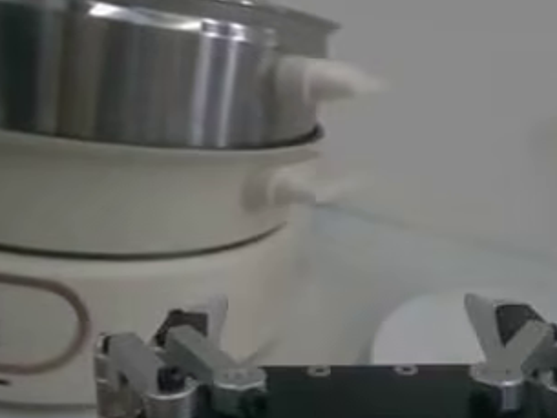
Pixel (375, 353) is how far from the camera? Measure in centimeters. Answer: Around 37.9 centimeters.
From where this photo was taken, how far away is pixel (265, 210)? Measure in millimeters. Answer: Around 352 millimeters.
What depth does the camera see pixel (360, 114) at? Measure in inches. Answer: Around 28.2 inches.
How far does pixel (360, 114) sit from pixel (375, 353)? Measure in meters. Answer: Around 0.396 meters.
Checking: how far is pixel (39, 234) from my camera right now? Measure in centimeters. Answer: Around 29.6 centimeters.
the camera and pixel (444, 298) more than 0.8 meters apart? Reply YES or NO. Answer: NO.
